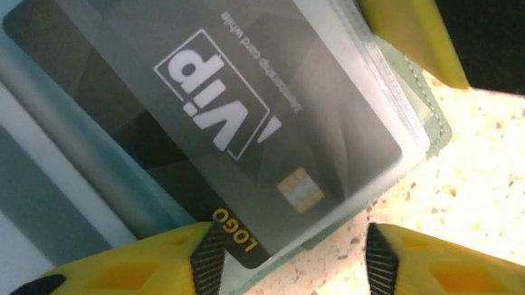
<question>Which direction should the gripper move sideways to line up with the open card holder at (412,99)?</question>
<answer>Right</answer>
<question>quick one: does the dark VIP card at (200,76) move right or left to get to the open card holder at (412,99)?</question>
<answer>Right</answer>
